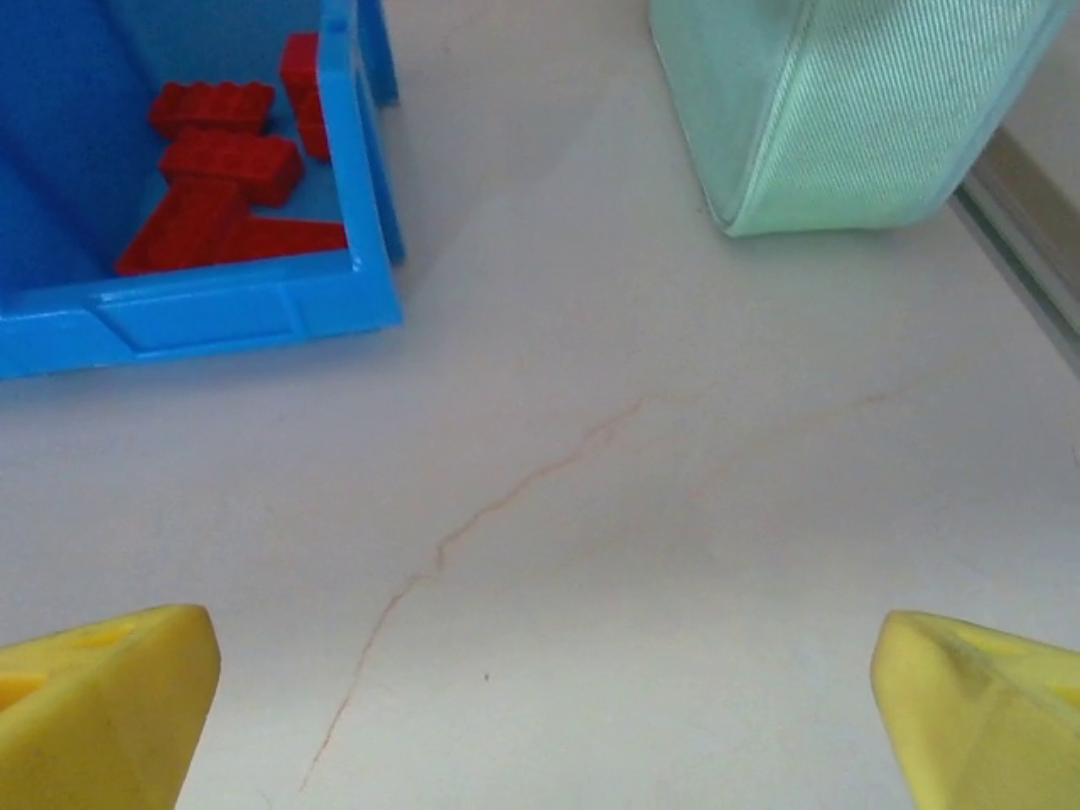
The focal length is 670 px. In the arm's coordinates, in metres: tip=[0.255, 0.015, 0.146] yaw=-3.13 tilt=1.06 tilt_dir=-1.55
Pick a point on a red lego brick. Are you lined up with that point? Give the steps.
Red lego brick: pixel (264, 164)
Where the gripper would land, going straight down: (554, 756)
Offset right in the picture: about -0.145 m
Offset up in the picture: about 0.263 m
Picture right, in the arm's axes = (cos(yaw), sin(yaw)) = (cos(-3.13), sin(-3.13)) = (-1.000, -0.012)
Picture up, in the arm's axes = (-sin(yaw), cos(yaw)) = (0.012, -1.000)
Move = offset right * picture right + offset up * picture up = -0.145 * (-1.000, -0.012) + 0.263 * (0.012, -1.000) = (0.148, -0.261) m
New position = tip + move = (0.255, 0.015) + (0.148, -0.261) = (0.403, -0.246) m
Length of the move = sqrt(0.148^2 + (-0.261)^2) = 0.300 m
Lined up (within 0.02 m)? 0.300 >= 0.02, so no
